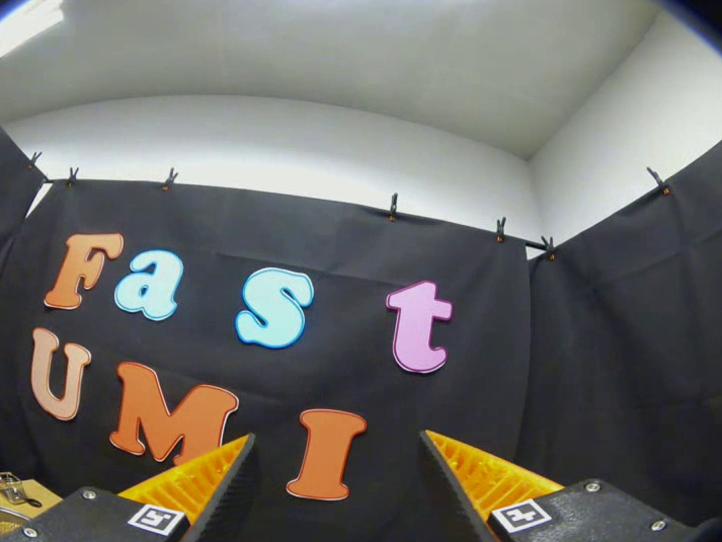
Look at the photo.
Please report the distance between the lens and the point at x=570, y=405. 0.65 meters
Give the depth of the point at x=190, y=435 relative to the camera. 0.62 meters
Range to the point at x=368, y=166? 2.31 meters
In this picture, how far from the camera is the point at x=147, y=84? 2.08 meters
